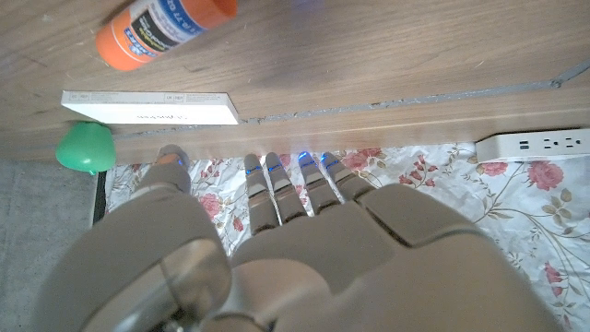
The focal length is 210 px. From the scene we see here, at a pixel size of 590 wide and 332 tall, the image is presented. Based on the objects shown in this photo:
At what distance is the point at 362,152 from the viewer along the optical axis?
1.698 feet

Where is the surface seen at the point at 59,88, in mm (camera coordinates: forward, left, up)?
(231, 258, 84)

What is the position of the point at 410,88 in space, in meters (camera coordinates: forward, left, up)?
(0.234, -0.136, 0.085)

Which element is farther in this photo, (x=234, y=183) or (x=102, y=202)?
(x=102, y=202)

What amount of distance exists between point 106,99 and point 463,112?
46.6 centimetres

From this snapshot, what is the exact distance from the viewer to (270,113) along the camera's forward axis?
30.2 cm

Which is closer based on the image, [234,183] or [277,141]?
[277,141]

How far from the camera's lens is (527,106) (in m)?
0.279

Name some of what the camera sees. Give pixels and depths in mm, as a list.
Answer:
- glue stick (165,29): 111 mm

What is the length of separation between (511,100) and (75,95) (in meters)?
0.529

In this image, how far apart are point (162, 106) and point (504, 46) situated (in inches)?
13.14

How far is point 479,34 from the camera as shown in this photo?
0.511 ft

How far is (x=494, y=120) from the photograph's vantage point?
330mm

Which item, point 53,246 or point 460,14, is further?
point 53,246

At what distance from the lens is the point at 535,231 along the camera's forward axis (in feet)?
1.346

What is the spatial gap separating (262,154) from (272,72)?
379mm

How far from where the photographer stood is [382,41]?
0.163 meters

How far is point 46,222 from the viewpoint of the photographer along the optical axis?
2.356 feet
